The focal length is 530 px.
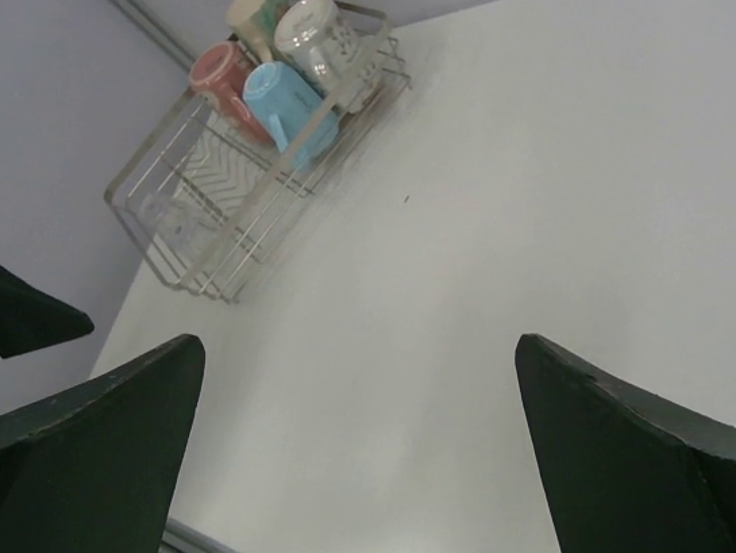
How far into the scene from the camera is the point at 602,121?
0.514 metres

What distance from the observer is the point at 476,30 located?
67.3cm

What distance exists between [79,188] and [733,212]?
33.66 inches

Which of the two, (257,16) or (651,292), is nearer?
(651,292)

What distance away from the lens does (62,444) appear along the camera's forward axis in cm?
8.0

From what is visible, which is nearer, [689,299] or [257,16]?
[689,299]

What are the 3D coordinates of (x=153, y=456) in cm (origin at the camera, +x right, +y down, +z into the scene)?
(-4.6, 3.9, 11.4)

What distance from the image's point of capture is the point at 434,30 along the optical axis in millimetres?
719

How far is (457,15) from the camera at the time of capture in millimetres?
707

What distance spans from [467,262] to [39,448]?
475 millimetres

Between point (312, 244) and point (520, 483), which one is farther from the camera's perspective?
point (312, 244)

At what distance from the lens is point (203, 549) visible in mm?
544

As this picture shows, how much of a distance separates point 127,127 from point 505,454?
2.603 ft

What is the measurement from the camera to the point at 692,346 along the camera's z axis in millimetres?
389

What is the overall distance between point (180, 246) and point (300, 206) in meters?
0.210

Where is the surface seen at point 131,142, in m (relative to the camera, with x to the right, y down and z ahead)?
(-0.400, -0.227, 0.891)

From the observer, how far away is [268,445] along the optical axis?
55.9 centimetres

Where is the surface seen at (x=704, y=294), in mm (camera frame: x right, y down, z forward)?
(258, 13, 400)

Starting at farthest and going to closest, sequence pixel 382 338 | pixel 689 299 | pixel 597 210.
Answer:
pixel 382 338
pixel 597 210
pixel 689 299

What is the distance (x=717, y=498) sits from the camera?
65 mm

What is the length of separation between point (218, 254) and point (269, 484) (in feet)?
1.100

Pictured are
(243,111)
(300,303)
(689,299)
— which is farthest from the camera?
(243,111)

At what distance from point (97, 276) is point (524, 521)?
74.1cm
